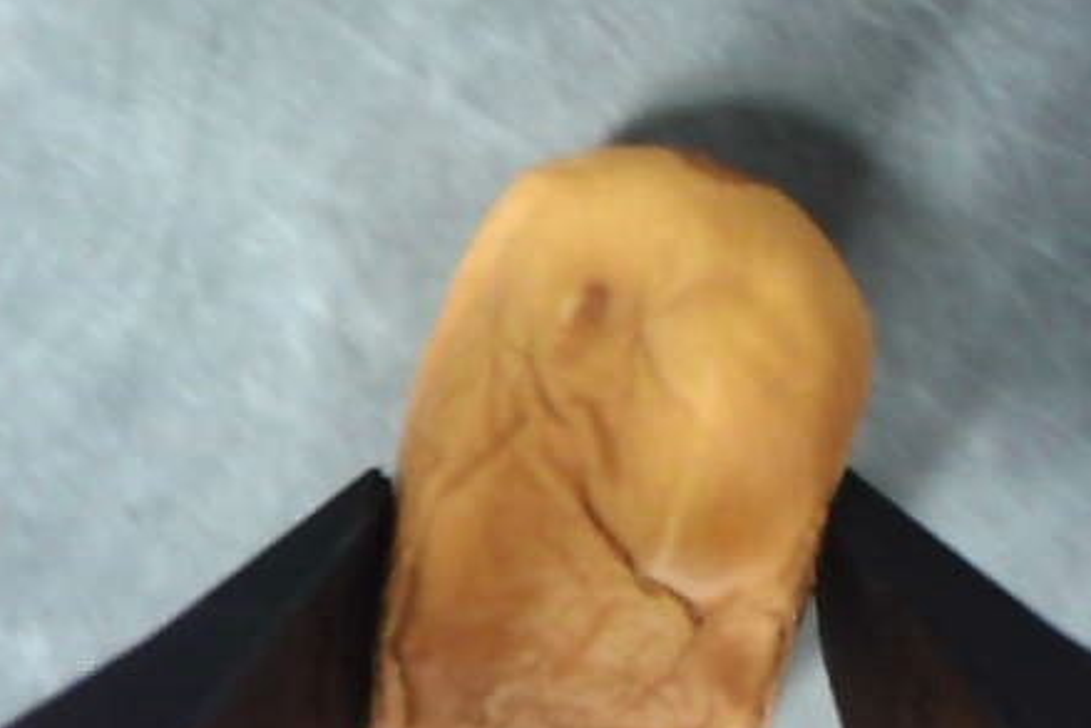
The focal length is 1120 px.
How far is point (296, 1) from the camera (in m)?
0.15
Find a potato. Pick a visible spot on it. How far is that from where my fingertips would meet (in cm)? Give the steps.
Where the fingertips would meet: at (603, 504), depth ≈ 12.3 cm
Potato: at (615, 463), depth ≈ 10.1 cm
Ahead = object depth − fingertip depth = 10.1 − 12.3 = -2.2 cm
Right of the fingertips ≈ 0.1 cm
Down from the fingertips ≈ -0.9 cm
Distance = √(ahead² + right² + down²) = √((-2.2)² + 0.1² + (-0.9)²) = 2.4 cm
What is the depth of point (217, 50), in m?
0.16
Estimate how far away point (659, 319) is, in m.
0.10
